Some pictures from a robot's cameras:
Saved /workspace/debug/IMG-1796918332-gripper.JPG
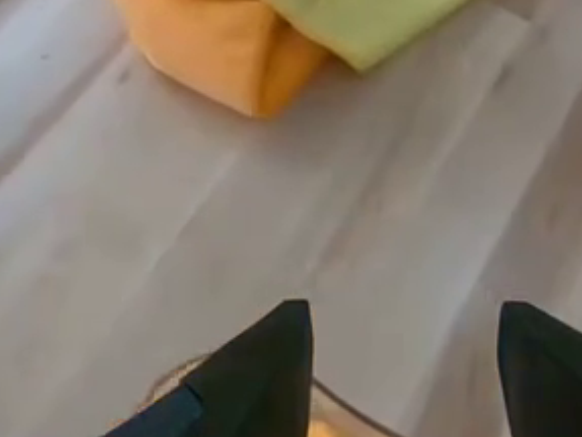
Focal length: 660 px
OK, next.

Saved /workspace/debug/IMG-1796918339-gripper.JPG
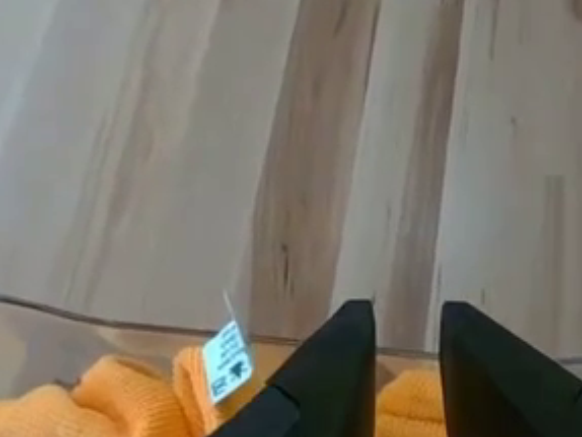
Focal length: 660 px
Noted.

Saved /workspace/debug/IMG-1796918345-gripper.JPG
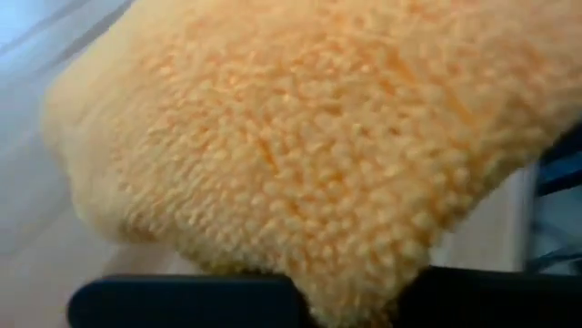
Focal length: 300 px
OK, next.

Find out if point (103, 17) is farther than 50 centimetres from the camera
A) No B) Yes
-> A
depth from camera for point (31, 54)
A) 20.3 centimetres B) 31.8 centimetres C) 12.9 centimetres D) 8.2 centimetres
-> B
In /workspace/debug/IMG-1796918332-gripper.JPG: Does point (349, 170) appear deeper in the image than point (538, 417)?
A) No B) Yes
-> B
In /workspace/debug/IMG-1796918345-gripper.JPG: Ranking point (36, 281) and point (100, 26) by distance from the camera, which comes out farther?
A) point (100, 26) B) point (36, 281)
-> A
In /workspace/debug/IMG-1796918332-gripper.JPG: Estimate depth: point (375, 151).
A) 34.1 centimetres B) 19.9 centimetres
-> A
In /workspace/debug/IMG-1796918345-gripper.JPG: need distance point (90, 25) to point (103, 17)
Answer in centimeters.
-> 2.0 centimetres
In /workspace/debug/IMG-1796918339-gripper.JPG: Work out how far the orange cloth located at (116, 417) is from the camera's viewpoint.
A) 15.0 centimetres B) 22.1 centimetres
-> B
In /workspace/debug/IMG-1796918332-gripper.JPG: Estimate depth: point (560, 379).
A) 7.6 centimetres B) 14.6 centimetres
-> A
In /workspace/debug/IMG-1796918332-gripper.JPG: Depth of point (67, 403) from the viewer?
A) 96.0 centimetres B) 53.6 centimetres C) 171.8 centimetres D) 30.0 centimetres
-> D
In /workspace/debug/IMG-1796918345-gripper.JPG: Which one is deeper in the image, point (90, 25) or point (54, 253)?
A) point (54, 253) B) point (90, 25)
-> B
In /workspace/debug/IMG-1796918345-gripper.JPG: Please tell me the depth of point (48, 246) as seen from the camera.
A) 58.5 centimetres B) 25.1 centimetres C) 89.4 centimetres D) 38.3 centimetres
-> B
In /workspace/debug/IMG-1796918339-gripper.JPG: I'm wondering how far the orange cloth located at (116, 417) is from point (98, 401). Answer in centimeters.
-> 1.1 centimetres
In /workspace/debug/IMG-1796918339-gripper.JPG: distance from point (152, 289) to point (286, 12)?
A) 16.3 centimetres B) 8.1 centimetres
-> A
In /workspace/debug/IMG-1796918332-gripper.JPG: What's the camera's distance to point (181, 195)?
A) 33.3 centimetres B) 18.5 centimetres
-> A
